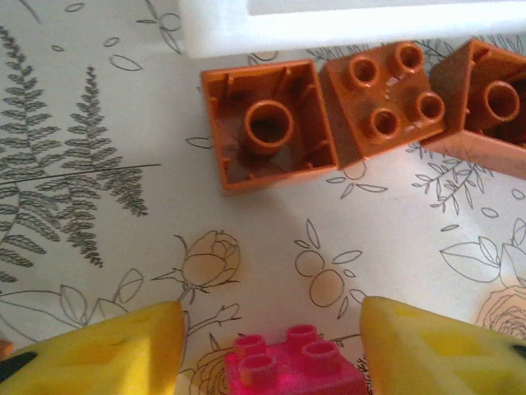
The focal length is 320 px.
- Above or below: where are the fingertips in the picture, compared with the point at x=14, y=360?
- Above.
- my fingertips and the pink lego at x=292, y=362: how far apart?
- 1.4 centimeters.
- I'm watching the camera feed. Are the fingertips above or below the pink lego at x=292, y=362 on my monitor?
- Above.
